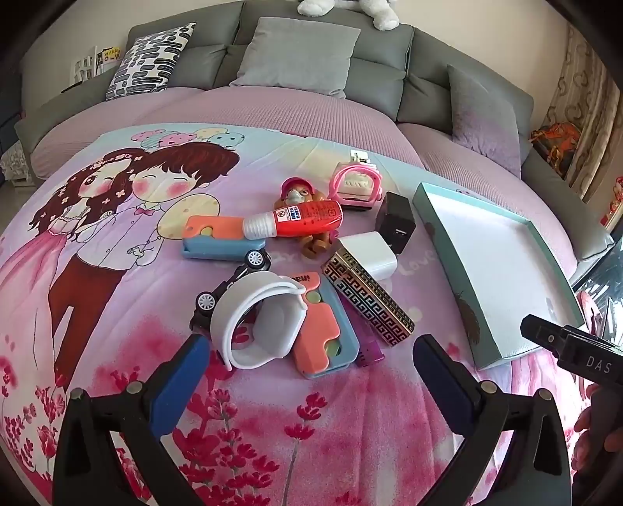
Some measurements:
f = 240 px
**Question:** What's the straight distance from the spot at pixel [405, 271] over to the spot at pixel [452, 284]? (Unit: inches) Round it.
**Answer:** About 2 inches apart.

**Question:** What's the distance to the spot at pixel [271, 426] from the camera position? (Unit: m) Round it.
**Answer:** 0.11 meters, roughly.

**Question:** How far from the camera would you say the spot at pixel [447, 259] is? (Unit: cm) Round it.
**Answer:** Roughly 21 centimeters from the viewpoint.

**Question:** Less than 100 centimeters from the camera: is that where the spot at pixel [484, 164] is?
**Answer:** yes

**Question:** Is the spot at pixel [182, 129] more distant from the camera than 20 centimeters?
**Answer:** yes

